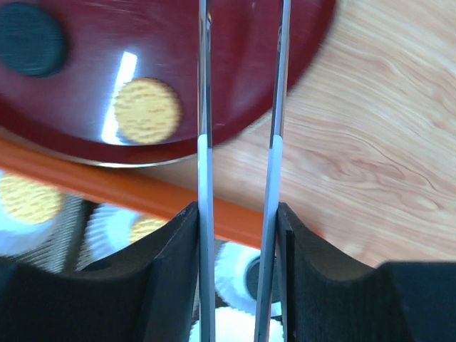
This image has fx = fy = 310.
[request] gripper needs to line up with the golden cookie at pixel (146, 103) — move left or right?
[reply] Left
[request] Considering only the vertical axis of the image, is the dark red round plate at pixel (131, 35) down or up from the orange compartment tray at pixel (119, 187)?
[reply] Up
[request] Is a 20 cm forward movement of the gripper going to overshoot the dark red round plate at pixel (131, 35) with the fingertips? (Y/N)
[reply] Y
[request] are the fingers sitting to the left of the dark red round plate at pixel (131, 35)? (Y/N)
[reply] N
[request] is the dark red round plate at pixel (131, 35) down or up from the golden cookie in the photo? one word answer
[reply] Up
